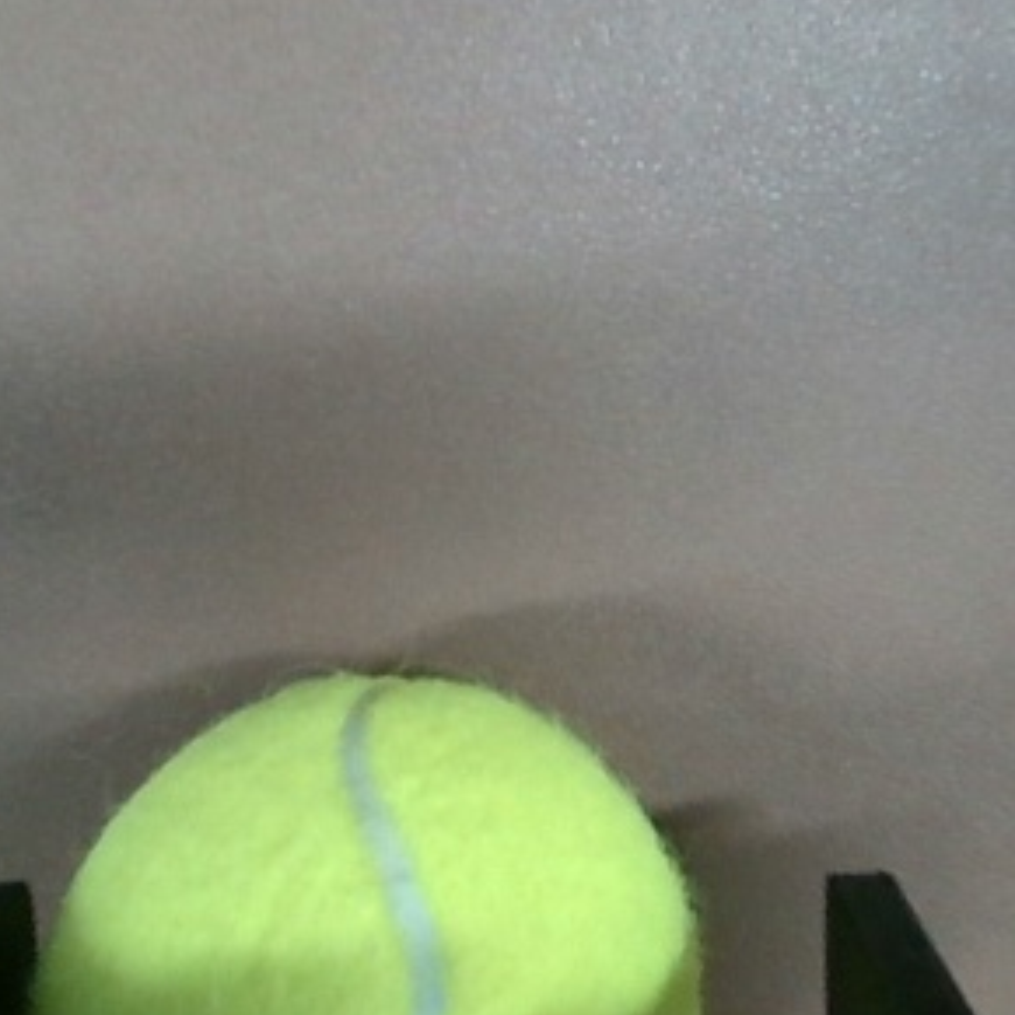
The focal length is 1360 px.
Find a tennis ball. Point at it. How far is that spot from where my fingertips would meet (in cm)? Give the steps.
Where the fingertips would meet: pixel (434, 908), depth: about 16.4 cm
Tennis ball: pixel (369, 988), depth: about 11.8 cm
Ahead = object depth - fingertip depth = 11.8 - 16.4 = -4.6 cm
Right of the fingertips: about -0.3 cm
Down from the fingertips: about -1.0 cm
Straight-line distance = sqrt(ahead^2 + right^2 + down^2) = sqrt((-4.6)^2 + (-0.3)^2 + (-1.0)^2) = 4.7 cm
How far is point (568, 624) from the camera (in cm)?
16.7
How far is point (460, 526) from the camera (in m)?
0.165
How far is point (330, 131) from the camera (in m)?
0.159
